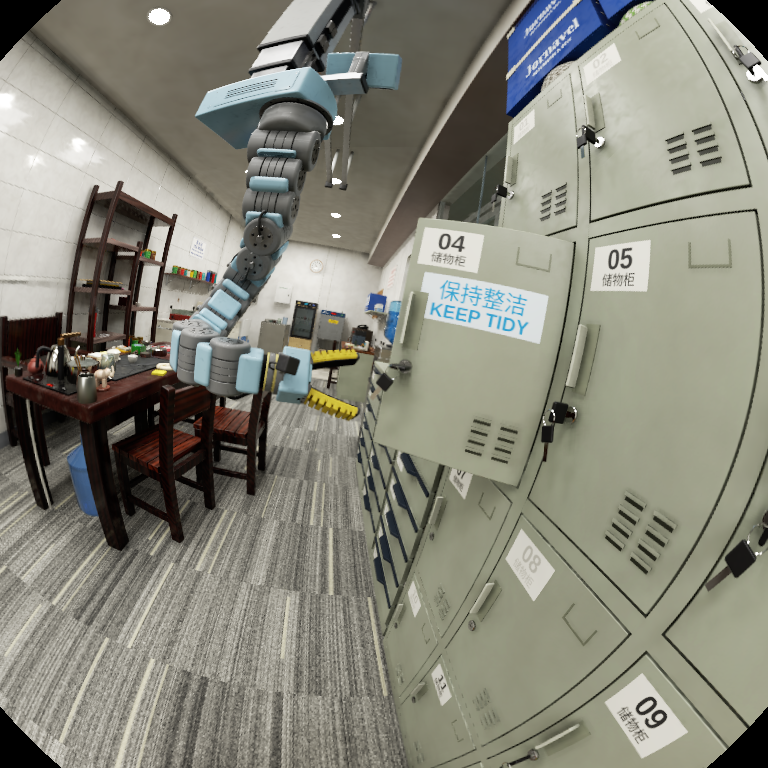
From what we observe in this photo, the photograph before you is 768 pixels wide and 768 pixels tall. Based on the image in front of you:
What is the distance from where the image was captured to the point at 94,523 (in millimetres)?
901

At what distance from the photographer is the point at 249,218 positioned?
533 millimetres

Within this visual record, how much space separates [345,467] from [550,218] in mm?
2236

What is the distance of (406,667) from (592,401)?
0.90m

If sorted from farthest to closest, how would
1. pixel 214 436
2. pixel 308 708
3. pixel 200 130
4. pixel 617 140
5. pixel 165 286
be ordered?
pixel 165 286, pixel 200 130, pixel 214 436, pixel 308 708, pixel 617 140

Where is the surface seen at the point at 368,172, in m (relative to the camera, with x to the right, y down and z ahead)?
(-0.164, -2.240, 2.658)

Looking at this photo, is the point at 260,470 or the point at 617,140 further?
the point at 260,470

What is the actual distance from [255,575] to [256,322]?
245.27 inches

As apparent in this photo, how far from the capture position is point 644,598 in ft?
0.54

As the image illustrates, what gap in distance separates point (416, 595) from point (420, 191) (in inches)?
118.32

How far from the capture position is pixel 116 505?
0.87 metres

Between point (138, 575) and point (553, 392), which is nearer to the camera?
point (553, 392)

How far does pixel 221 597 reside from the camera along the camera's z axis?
887mm

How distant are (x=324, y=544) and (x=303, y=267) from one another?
6.17 metres

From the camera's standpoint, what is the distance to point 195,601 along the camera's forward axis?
813mm

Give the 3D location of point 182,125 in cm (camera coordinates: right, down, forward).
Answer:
(-186.3, -239.1, 160.3)

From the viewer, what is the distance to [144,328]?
282.5 cm

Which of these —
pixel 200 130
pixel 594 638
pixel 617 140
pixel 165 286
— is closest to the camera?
pixel 594 638

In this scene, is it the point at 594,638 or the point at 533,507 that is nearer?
the point at 594,638

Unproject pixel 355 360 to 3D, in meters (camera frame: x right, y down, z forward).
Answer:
(-0.051, -0.042, 0.540)

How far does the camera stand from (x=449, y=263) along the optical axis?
448 millimetres

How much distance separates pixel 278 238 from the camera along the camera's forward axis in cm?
56.7

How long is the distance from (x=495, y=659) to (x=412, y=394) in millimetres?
492
